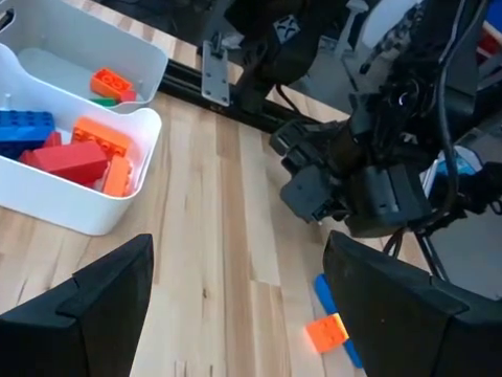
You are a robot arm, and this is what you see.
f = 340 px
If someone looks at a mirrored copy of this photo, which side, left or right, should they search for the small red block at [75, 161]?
Right

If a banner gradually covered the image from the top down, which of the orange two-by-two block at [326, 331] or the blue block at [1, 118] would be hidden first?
The blue block

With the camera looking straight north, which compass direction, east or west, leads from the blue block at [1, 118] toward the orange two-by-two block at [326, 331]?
East

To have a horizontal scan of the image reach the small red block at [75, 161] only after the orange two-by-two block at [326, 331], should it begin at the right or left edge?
Right

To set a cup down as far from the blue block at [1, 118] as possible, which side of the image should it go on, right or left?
Right

